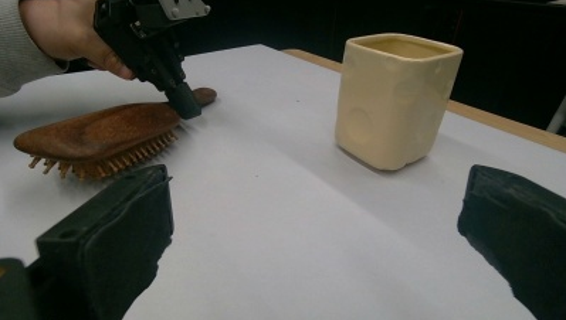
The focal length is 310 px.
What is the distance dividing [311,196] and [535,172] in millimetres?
231

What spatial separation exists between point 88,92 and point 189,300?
38.7 cm

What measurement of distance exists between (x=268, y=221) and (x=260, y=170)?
68mm

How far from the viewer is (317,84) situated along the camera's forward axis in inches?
19.61

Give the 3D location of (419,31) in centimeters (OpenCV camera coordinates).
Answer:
(65.2, -61.5, 144.8)

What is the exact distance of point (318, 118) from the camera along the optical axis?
394 millimetres

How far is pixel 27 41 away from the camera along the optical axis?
0.961 feet

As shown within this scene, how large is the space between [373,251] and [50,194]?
268mm

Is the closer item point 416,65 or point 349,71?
point 416,65

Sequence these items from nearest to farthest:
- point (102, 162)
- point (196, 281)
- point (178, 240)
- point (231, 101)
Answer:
point (196, 281)
point (178, 240)
point (102, 162)
point (231, 101)

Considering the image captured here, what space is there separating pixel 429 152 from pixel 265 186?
183mm

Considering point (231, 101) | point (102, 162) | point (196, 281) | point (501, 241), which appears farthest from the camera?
point (231, 101)

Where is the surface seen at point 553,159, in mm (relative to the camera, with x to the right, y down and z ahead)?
(290, -1, 322)

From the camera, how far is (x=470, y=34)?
160.7cm

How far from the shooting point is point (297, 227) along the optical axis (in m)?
0.24

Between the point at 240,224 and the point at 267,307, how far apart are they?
0.234 ft

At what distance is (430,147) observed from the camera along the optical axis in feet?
1.01

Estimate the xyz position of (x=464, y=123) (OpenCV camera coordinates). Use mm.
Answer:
(233, -46, 389)

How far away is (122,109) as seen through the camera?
11.84 inches

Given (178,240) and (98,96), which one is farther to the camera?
(98,96)

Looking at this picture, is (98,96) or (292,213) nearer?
(292,213)

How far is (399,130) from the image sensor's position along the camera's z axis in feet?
0.86

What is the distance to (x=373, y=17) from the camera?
143.7cm
